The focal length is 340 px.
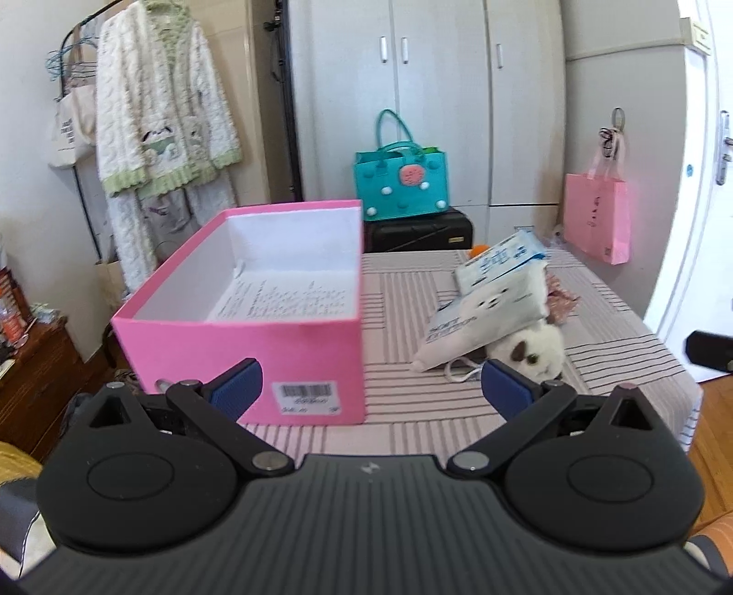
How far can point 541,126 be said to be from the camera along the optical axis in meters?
1.109

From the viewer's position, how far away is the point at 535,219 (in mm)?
1297

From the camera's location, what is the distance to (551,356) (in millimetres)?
251

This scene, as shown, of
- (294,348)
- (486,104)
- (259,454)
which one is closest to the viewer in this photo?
(259,454)

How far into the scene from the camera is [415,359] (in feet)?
1.064

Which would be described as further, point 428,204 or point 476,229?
point 476,229

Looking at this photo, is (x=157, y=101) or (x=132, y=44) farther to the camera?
(x=157, y=101)

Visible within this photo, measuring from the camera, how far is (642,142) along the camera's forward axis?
2.295 feet

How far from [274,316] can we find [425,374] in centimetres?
19.8

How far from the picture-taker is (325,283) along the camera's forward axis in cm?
47.0

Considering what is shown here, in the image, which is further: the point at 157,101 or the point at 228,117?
the point at 228,117

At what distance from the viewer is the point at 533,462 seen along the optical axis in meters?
0.055

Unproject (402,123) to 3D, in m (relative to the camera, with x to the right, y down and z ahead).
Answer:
(0.113, -0.543, 1.084)

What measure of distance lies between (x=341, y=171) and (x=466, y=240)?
0.491 m

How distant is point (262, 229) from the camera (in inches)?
18.64

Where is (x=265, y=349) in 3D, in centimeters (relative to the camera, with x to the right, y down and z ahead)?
(-7.0, 4.6, 22.2)

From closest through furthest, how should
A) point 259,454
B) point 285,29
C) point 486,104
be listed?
point 259,454 → point 285,29 → point 486,104

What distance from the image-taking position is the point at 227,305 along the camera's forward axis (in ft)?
1.412

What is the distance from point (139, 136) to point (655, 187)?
143.2cm

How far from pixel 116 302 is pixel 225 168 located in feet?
2.317

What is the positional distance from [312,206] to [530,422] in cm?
42.9

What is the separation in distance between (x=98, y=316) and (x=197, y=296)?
50.04 inches

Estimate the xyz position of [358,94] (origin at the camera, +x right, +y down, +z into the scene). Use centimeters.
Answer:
(-3.5, -63.4, 103.6)
